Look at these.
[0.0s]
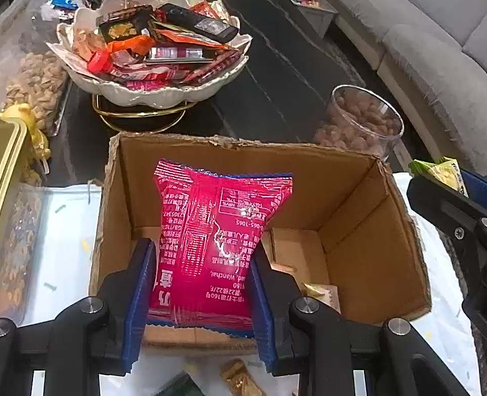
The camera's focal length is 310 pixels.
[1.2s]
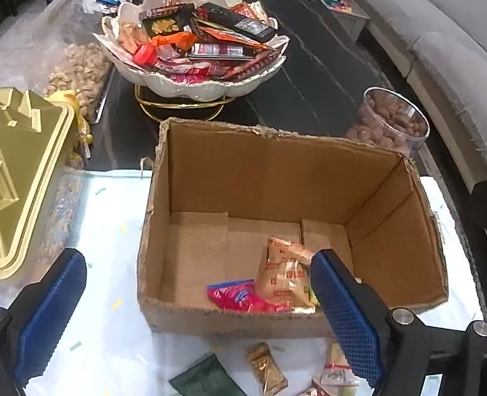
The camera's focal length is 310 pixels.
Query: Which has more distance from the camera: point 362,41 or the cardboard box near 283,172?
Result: point 362,41
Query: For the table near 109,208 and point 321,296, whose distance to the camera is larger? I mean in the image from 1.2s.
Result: the table near 109,208
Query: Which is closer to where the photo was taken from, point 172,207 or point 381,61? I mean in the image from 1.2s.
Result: point 172,207
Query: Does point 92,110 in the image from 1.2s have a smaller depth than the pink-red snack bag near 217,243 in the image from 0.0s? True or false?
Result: false
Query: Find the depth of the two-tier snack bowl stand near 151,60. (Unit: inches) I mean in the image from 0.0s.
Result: 13.5 inches
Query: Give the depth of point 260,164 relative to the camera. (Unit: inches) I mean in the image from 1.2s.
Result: 11.3 inches
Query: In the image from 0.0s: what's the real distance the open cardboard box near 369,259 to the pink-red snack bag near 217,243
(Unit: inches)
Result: 8.9 inches
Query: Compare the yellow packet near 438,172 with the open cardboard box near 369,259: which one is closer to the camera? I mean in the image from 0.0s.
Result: the yellow packet
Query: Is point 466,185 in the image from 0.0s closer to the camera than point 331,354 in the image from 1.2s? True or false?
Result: true
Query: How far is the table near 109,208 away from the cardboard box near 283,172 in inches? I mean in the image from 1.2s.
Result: 8.2 inches
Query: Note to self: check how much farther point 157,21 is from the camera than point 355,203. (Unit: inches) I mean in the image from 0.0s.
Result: 3.6 inches
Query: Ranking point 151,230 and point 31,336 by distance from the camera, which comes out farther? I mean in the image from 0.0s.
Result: point 151,230
